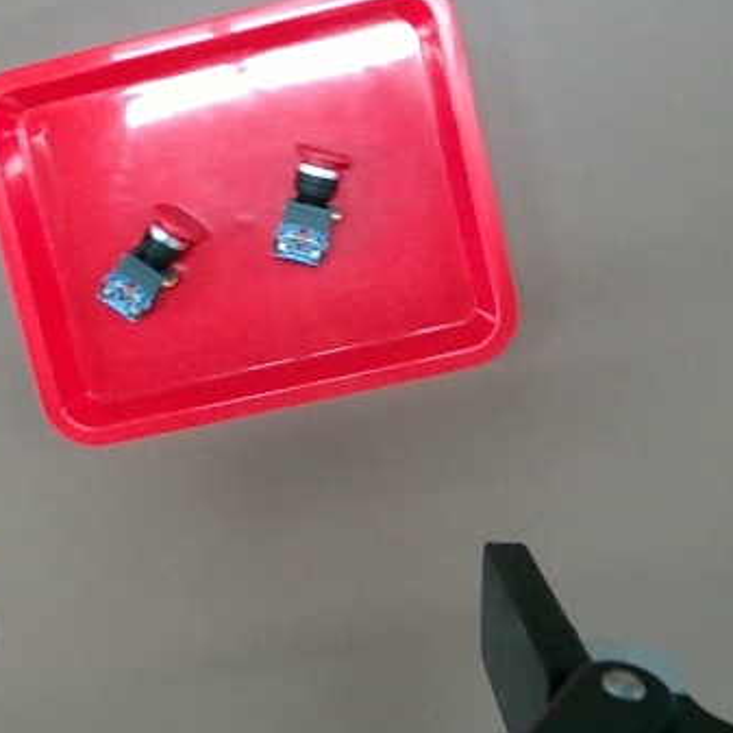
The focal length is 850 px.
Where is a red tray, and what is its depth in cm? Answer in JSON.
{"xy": [188, 118], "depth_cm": 58.5}
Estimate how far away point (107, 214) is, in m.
0.59
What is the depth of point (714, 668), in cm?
60.5
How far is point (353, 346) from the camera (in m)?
0.59
